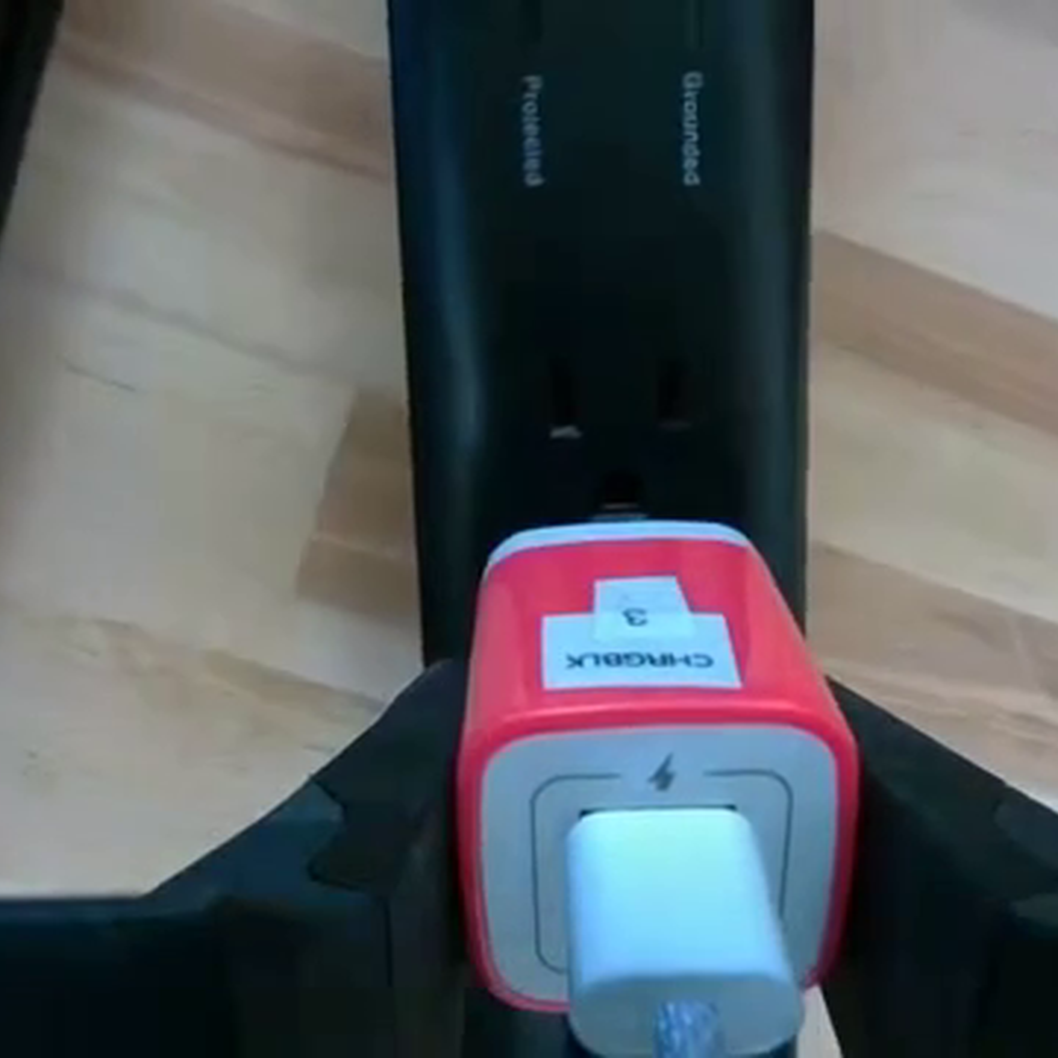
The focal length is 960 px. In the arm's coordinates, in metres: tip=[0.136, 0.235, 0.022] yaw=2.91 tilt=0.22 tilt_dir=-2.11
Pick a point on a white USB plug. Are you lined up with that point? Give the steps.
White USB plug: at (674, 918)
Where the gripper would land: (631, 704)
Gap right in the picture ≈ -0.004 m
Gap up in the picture ≈ -0.002 m
Picture right, in the arm's axes = (cos(yaw), sin(yaw)) = (cos(2.91), sin(2.91)) = (-0.973, 0.230)
Picture up, in the arm's axes = (-sin(yaw), cos(yaw)) = (-0.230, -0.973)
Move = gap right × picture right + gap up × picture up = -0.004 × (-0.973, 0.230) + (-0.002) × (-0.230, -0.973) = (0.004, 0.001) m
Target = tip + move = (0.136, 0.235) + (0.004, 0.001) = (0.140, 0.236) m
Length of the move = √(0.004² + 0.001²) = 0.004 m
Lined up (within 0.02 m)? 0.004 < 0.02, so yes
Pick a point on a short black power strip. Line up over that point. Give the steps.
Short black power strip: at (609, 295)
Where the gripper would land: (631, 704)
Gap right in the picture ≈ -0.004 m
Gap up in the picture ≈ 0.045 m
Picture right, in the arm's axes = (cos(yaw), sin(yaw)) = (cos(2.91), sin(2.91)) = (-0.973, 0.230)
Picture up, in the arm's axes = (-sin(yaw), cos(yaw)) = (-0.230, -0.973)
Move = gap right × picture right + gap up × picture up = -0.004 × (-0.973, 0.230) + 0.045 × (-0.230, -0.973) = (-0.006, -0.045) m
Target = tip + move = (0.136, 0.235) + (-0.006, -0.045) = (0.130, 0.190) m
Length of the move = √((-0.006)² + (-0.045)²) = 0.045 m
Already lined up (within 0.02 m)? 0.045 ≥ 0.02, so no
